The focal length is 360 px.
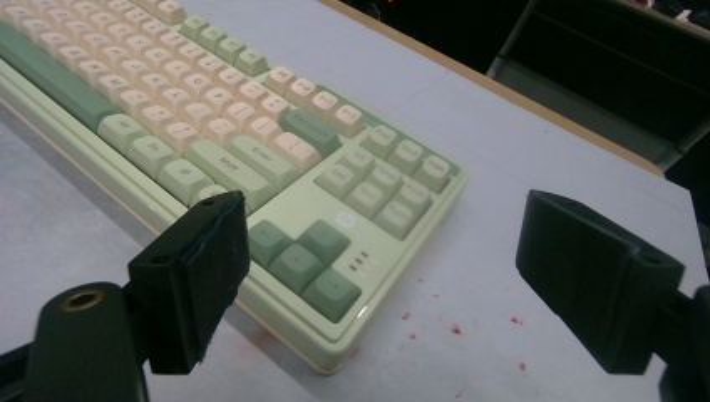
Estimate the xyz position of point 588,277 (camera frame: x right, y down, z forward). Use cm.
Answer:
(5.0, 1.6, 7.6)

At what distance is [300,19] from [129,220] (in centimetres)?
33.5

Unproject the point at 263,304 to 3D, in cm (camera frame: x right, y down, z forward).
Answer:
(-3.7, 4.2, 14.9)

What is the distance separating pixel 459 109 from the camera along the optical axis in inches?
14.50

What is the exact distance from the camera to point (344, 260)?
170mm

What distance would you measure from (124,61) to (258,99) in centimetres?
8.8

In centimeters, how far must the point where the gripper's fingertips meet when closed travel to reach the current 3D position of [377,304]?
6.0

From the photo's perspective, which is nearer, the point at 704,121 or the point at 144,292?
the point at 144,292

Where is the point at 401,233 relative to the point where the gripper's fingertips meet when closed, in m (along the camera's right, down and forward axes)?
(0.015, 0.008, 0.073)

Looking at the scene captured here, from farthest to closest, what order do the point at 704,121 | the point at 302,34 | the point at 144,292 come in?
the point at 704,121 → the point at 302,34 → the point at 144,292

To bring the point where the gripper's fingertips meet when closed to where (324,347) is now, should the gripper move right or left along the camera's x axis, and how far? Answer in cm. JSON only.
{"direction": "left", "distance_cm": 2.1}

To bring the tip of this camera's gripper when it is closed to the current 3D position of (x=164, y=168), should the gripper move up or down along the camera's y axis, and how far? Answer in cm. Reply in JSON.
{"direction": "up", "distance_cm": 2.4}

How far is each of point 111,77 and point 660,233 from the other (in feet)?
1.414

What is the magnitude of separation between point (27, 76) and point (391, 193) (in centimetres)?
21.5

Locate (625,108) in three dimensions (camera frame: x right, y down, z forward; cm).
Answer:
(103.5, -35.9, 137.0)

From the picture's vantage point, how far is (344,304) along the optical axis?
15.0cm

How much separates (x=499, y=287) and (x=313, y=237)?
121mm

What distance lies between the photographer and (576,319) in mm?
79

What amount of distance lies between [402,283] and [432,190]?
0.189ft

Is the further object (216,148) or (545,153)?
(545,153)

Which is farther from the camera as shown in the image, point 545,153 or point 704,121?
point 704,121

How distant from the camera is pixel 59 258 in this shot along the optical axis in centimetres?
15.8

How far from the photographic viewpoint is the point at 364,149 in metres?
0.215

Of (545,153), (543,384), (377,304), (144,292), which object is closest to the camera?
(144,292)

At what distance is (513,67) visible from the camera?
151.8 cm

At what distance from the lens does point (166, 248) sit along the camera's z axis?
0.228 feet

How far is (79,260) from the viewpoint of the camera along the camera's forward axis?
0.526ft
